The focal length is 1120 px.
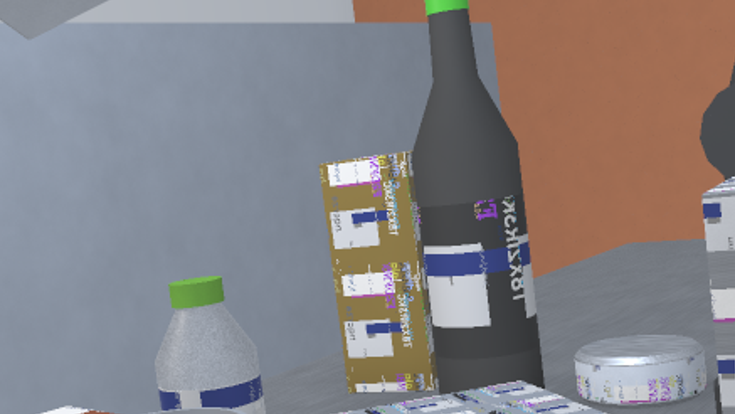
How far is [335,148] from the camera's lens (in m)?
1.46

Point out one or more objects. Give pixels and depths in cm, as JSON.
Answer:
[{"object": "bottle", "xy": [471, 217], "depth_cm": 79.3}]

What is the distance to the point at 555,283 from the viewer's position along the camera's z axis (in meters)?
1.40

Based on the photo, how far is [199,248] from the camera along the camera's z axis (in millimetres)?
1231

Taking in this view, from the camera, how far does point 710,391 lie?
2.620 feet

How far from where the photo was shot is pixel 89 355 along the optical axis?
1.09 meters

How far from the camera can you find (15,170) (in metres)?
1.03

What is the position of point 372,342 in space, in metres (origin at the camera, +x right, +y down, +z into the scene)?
(0.004, 0.109, 0.906)

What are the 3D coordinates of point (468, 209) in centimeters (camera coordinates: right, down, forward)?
(6.9, 0.2, 79.3)

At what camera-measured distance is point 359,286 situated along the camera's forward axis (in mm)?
905

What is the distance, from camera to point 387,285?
89.7cm
